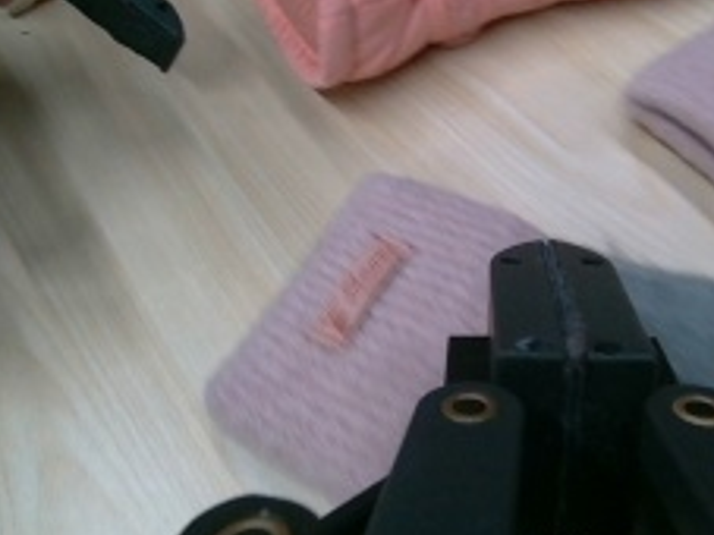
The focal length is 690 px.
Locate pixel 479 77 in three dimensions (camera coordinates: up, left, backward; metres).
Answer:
(0.063, -0.041, -0.222)

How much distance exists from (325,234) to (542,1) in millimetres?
108

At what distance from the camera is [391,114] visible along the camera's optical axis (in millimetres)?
222

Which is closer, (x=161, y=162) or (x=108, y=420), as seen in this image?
(x=108, y=420)

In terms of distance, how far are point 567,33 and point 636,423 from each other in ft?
0.60

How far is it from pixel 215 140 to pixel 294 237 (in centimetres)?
5.3

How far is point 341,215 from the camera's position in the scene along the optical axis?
0.661ft

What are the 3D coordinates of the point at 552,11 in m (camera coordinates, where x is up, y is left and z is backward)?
(0.090, -0.068, -0.230)

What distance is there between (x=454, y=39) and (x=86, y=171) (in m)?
0.13

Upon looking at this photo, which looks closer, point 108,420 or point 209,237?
point 108,420

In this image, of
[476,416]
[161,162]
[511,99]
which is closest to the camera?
[476,416]

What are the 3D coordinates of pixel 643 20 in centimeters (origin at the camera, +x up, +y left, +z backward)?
(8.4, -9.6, -21.7)

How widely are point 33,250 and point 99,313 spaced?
0.124ft

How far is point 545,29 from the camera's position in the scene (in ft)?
0.74

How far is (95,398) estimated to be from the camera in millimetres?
193

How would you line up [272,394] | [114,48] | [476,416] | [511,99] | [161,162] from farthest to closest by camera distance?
[114,48]
[161,162]
[511,99]
[272,394]
[476,416]

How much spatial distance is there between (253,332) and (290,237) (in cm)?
3.1

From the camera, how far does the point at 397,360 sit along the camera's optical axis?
17.2 centimetres

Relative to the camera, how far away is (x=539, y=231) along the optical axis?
18.4cm

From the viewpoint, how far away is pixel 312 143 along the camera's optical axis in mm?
224

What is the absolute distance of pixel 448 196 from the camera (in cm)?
19.4

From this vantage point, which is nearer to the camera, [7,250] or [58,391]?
[58,391]

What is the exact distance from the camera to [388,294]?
18.2 centimetres
